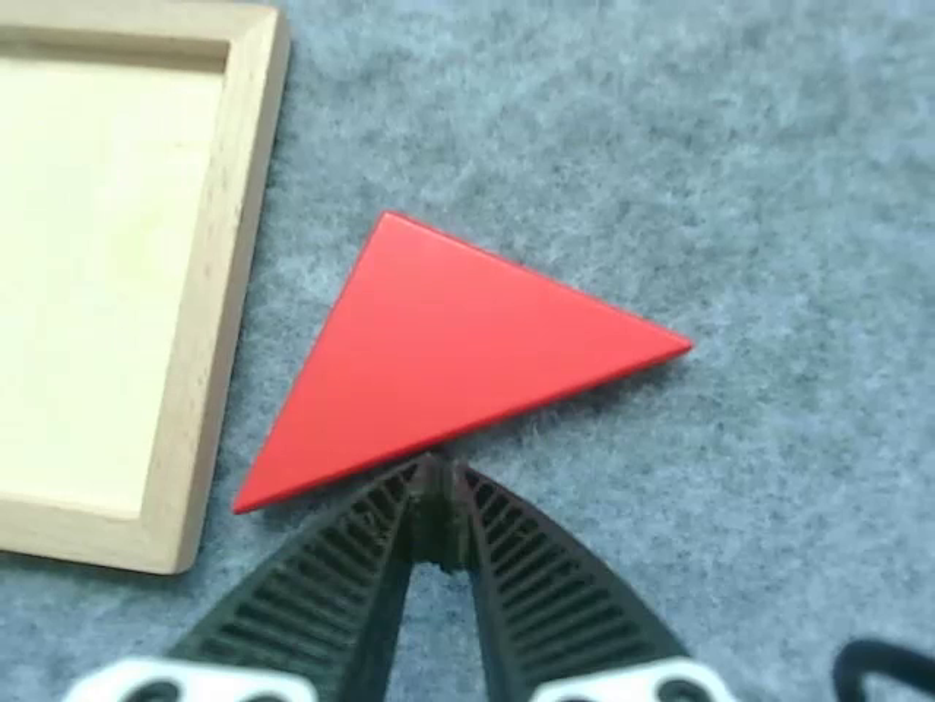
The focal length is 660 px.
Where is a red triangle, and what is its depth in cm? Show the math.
Position in the image: (439, 351)
Endpoints: (385, 212), (465, 433)
Span in pixels = √((465 - 385)² + (433 - 212)²) = 235 px
True span ≈ 4.7 cm
Depth = focal length · true span / span in pixels = 660 · 4.7 / 235 = 13.2 cm
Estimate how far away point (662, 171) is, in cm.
13.8
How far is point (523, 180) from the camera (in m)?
0.140
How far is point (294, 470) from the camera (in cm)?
12.8
